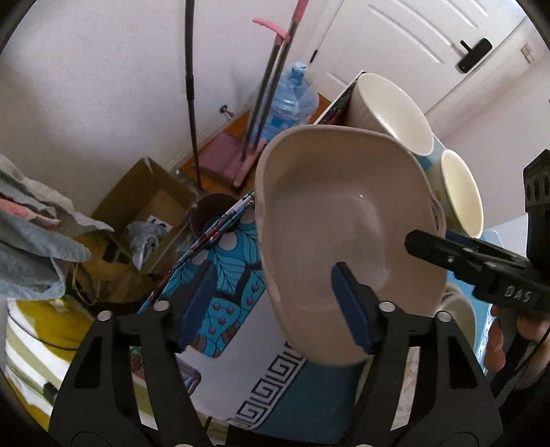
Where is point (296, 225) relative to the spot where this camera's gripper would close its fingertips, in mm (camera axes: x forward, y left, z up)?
(34, -16, 25)

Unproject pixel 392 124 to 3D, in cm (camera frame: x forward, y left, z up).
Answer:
(20.8, -13.8, 10.4)

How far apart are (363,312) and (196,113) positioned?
859mm

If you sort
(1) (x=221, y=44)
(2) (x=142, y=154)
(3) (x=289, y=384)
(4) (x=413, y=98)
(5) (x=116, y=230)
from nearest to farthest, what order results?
(3) (x=289, y=384) < (1) (x=221, y=44) < (2) (x=142, y=154) < (5) (x=116, y=230) < (4) (x=413, y=98)

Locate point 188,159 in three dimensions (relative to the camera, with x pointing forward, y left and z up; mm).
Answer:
(950, 425, 261)

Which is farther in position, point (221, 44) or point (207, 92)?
point (207, 92)

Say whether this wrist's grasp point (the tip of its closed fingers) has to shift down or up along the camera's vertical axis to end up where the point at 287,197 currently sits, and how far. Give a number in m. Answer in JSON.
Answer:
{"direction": "up", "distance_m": 0.046}

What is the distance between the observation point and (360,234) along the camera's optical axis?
0.568 ft

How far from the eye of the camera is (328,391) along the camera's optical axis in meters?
0.143

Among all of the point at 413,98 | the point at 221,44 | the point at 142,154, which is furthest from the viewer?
the point at 413,98

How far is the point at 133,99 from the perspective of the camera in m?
0.407

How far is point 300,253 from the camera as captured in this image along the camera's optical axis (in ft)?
0.521

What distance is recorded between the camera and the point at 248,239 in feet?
0.546

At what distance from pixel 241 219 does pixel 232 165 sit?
3.012 ft

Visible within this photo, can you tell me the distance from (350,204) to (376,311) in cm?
11.9

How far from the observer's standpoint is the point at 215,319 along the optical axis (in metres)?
0.146

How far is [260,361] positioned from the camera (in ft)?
0.471

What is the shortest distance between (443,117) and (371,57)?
508 mm

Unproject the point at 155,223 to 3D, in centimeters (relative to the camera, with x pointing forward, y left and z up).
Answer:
(83.3, 53.2, -4.9)

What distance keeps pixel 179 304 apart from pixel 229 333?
0.303ft

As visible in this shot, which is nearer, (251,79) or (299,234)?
(299,234)

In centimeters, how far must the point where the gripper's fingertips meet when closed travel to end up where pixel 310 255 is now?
4.0

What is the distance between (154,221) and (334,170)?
0.898 m

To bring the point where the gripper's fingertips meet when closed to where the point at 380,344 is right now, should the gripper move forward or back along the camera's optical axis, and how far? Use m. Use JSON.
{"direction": "back", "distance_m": 0.072}

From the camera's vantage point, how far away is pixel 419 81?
742 millimetres

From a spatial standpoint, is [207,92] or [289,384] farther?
[207,92]

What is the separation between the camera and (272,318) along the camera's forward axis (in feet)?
0.517
